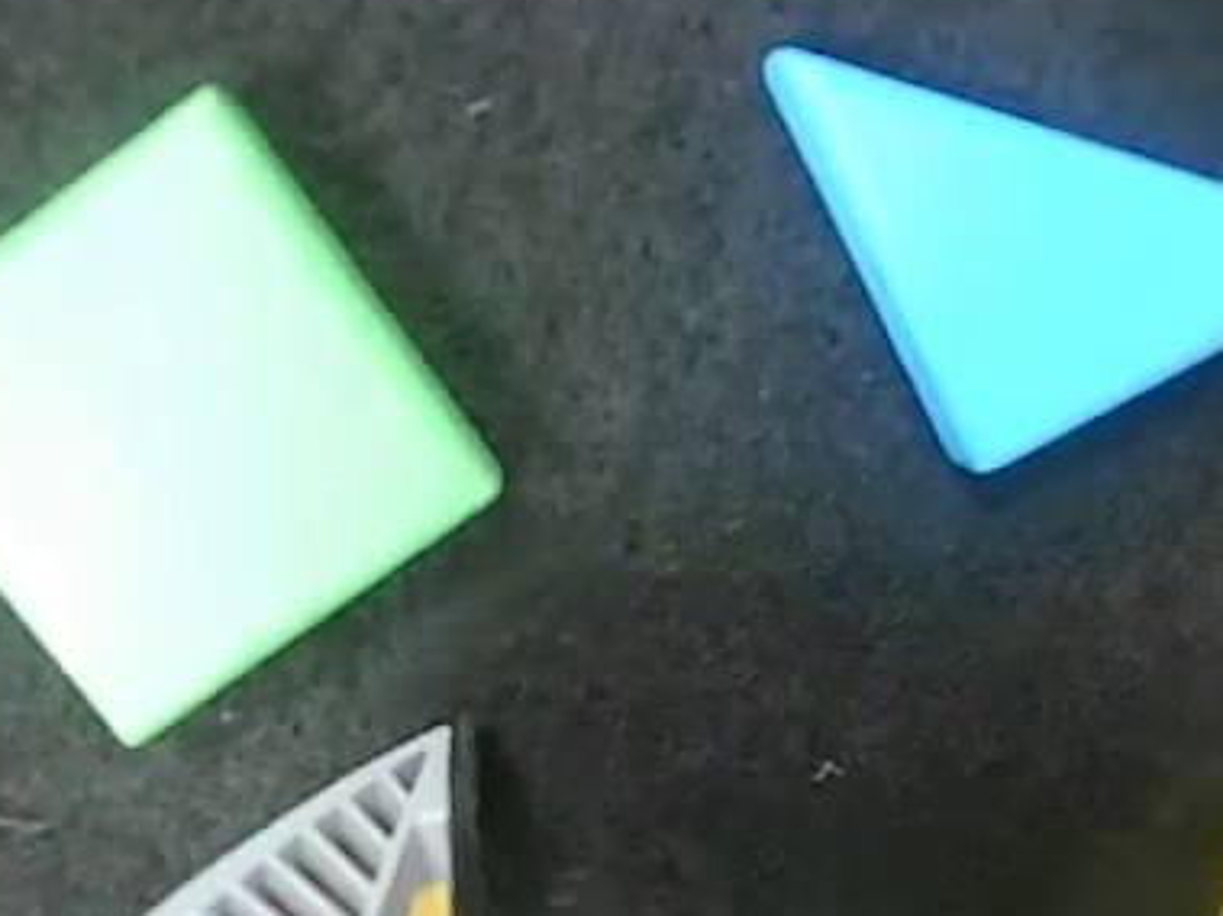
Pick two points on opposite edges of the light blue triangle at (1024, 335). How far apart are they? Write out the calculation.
Real size ≈ 2.4 cm
Endpoints: (982, 473), (1086, 140)
Apparent size = √((1086 − 982)² + (473 − 140)²) = 349 px
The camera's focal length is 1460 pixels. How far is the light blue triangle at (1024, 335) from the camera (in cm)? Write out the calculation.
Depth = focal length × real size ÷ apparent size = 1460 × 2.4 ÷ 349 = 10.0 cm
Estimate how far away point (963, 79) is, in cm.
11.1
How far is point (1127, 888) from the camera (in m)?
0.127
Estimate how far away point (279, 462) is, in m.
0.107
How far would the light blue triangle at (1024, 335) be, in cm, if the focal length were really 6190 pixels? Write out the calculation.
Depth = focal length × real size ÷ apparent size = 6190 × 2.4 ÷ 349 = 42.6 cm
